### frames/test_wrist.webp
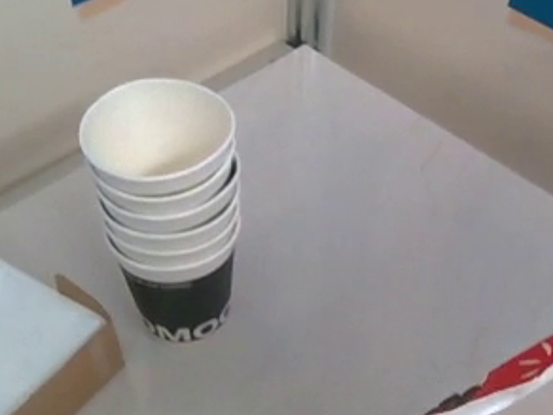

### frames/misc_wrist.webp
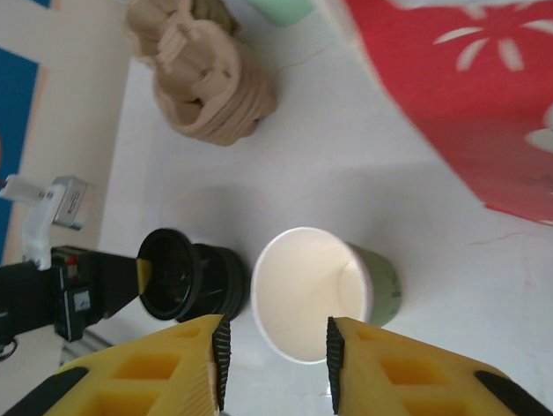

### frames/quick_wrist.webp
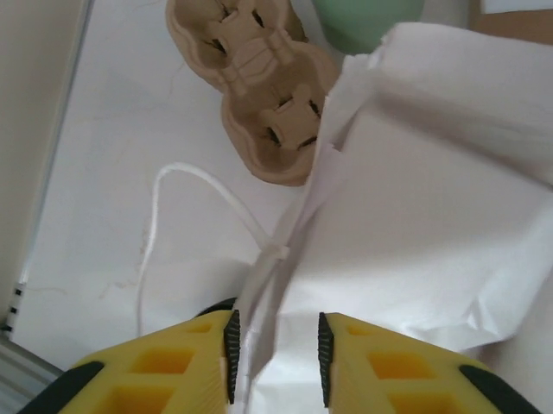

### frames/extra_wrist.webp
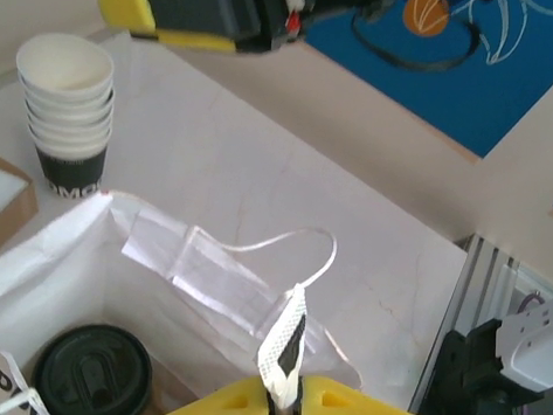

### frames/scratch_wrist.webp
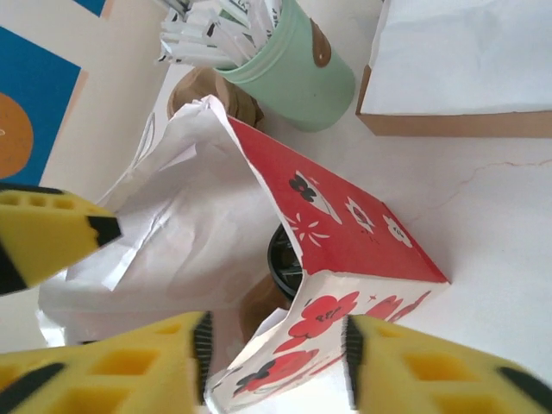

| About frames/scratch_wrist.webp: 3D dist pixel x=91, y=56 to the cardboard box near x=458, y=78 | 69 cm. |
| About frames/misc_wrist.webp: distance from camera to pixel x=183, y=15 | 43 cm. |
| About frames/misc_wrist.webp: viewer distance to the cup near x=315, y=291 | 30 cm. |
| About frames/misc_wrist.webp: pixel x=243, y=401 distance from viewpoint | 38 cm. |
